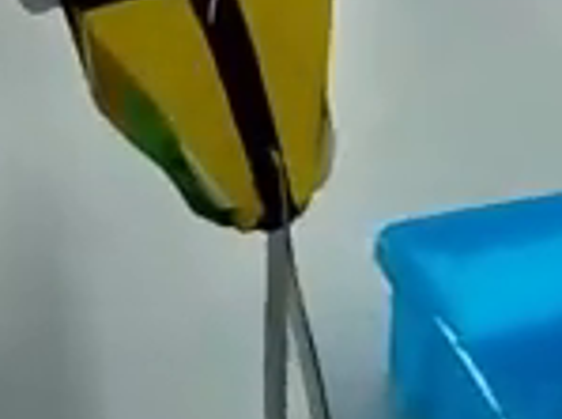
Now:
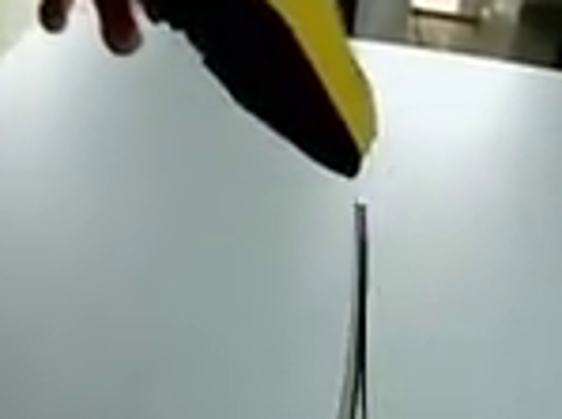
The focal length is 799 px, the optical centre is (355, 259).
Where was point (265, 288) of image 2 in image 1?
hidden
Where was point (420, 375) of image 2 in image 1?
[423, 165]
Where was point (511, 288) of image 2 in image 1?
[452, 96]
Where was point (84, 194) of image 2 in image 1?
[71, 109]
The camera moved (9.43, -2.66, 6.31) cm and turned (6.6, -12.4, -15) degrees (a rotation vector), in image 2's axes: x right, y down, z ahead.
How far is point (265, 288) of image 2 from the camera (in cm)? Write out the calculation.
Same point in image 1: hidden, so can't triangulate
Depth by eye ≈ 34.5 cm
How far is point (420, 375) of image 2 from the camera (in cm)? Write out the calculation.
Same point in image 1: (423, 165)
Lens distortion: small
Corrected for the turn = (423, 165) rotated by (-6.6, 12.4, 15) degrees = (612, 299)
Parallax in x = 612 − 420 = 192 px
Pixels from centre = 612 − 355 = 257 px
Depth = (focal length × move right − pixels from centre × move ahead) ÷ parallax = (799 × 9.43 − 257 × 6.31) ÷ 192 = (7534.57 − 1621.67) ÷ 192 = 5912.9 ÷ 192 = 30.8 cm
